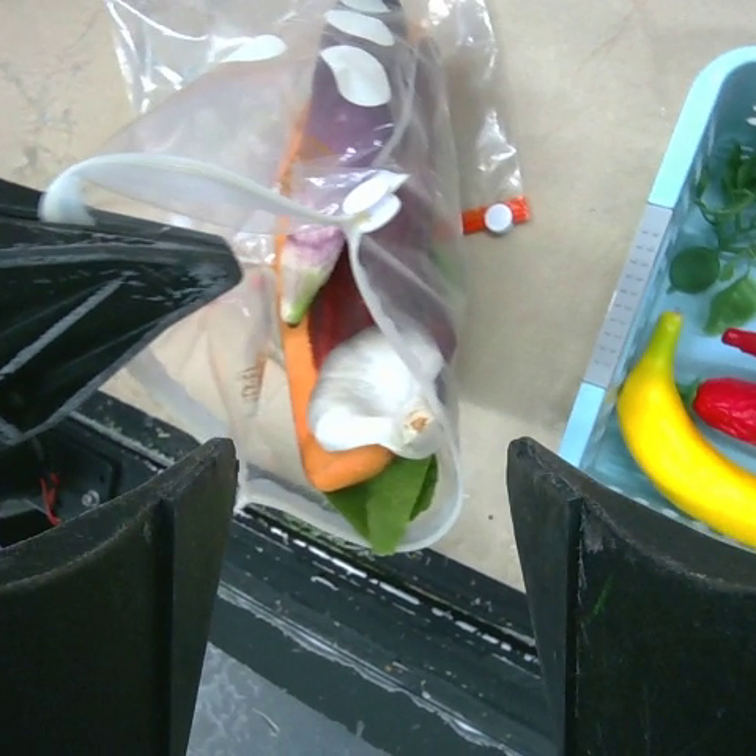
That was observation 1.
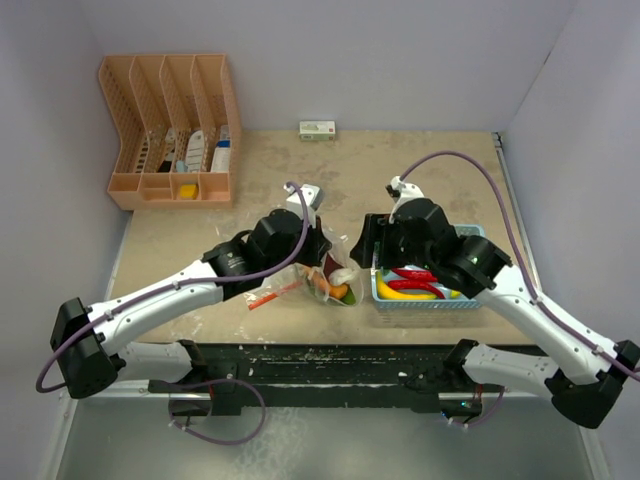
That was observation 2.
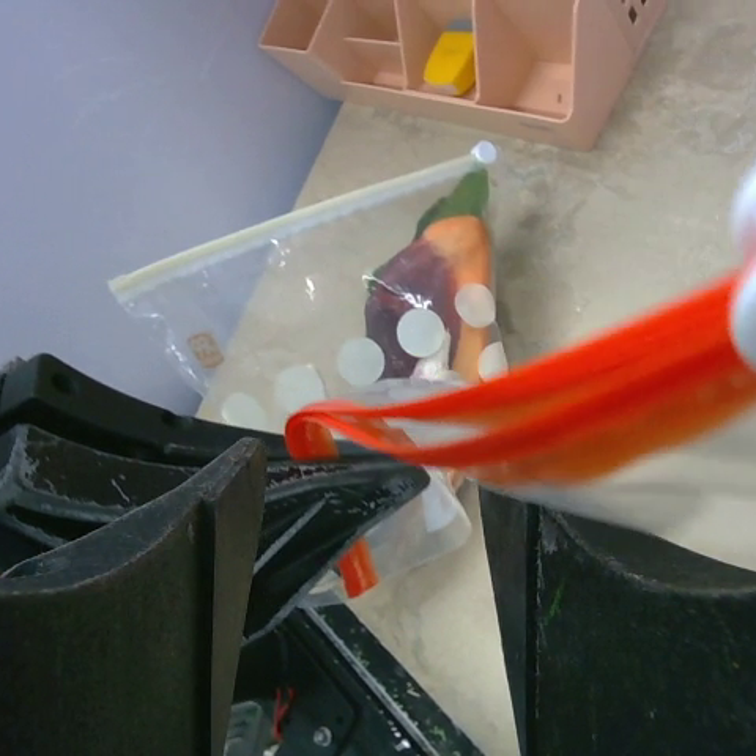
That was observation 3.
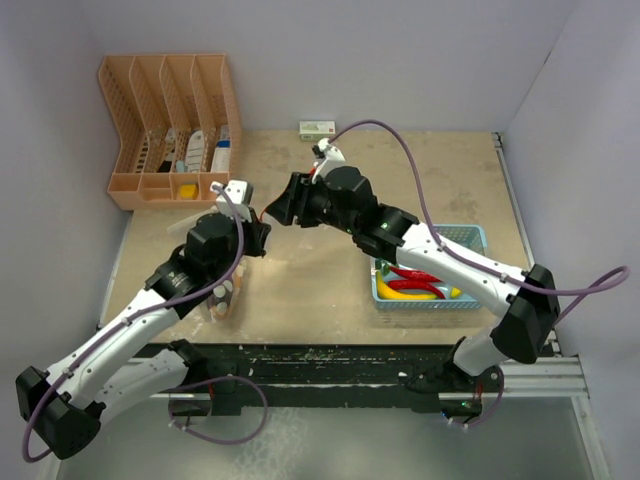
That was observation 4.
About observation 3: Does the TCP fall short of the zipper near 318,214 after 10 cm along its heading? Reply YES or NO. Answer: YES
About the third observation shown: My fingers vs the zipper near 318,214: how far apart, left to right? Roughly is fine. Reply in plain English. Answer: I'd say 3 cm to the left.
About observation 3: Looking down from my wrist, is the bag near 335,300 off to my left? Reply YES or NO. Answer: YES
